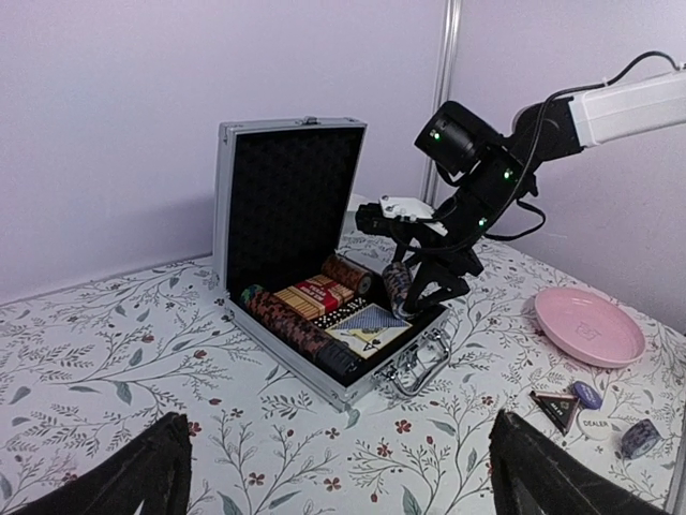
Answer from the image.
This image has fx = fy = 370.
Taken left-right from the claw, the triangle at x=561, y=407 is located twenty-five centimetres right.
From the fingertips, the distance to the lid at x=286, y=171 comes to thirty-six centimetres.
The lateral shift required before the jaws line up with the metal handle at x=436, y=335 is twelve centimetres right.
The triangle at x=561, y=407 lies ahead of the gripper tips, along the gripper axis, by sixteen centimetres.
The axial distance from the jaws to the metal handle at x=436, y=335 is twenty-eight centimetres.
